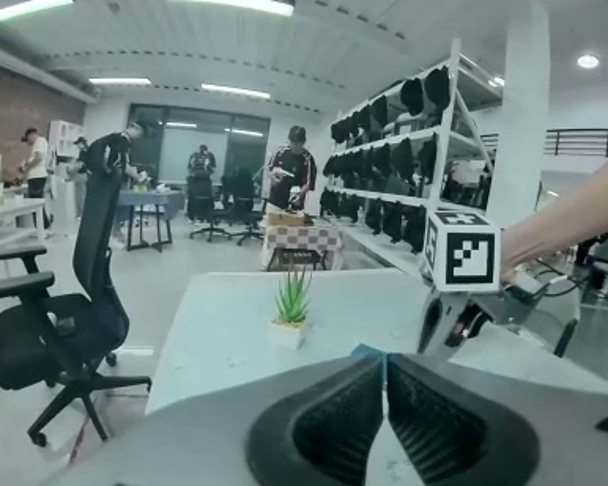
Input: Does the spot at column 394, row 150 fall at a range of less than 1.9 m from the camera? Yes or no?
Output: Yes
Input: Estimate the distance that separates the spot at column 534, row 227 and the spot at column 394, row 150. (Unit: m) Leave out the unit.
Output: 1.40
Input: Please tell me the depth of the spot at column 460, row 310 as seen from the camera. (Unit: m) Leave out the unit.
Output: 0.20
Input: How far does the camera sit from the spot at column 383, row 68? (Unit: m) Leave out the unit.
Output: 2.80
